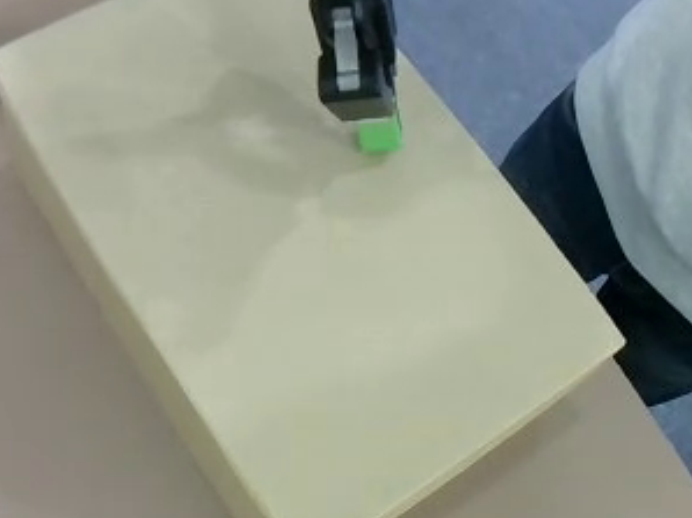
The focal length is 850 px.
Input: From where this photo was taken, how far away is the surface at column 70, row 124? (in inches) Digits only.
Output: 16.8
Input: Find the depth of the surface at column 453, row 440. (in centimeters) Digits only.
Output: 37.9
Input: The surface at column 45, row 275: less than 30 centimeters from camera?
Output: no
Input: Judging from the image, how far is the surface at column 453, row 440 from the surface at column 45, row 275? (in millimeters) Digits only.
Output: 283
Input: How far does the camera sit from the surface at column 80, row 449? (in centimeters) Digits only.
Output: 46.5
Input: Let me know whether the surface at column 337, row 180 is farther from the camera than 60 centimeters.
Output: no
